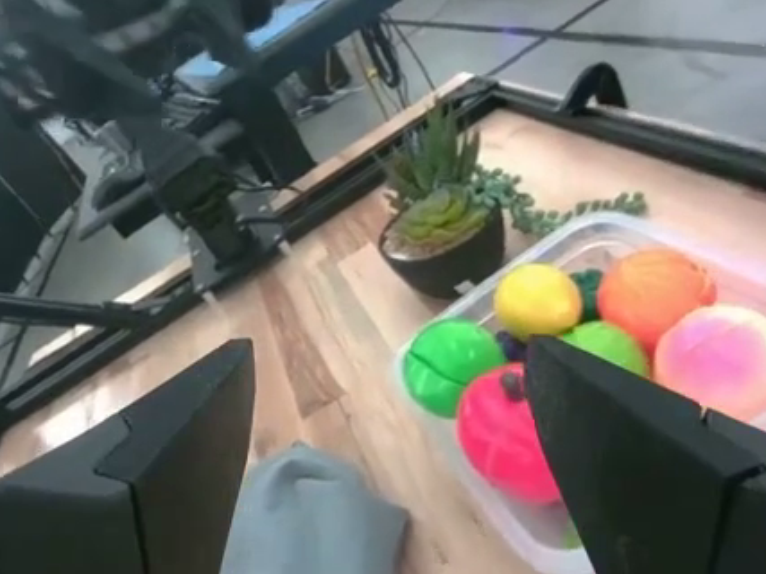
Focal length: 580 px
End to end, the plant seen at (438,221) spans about three inches.
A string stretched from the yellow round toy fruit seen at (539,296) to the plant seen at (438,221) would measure five inches.
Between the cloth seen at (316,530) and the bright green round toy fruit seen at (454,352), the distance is five inches.
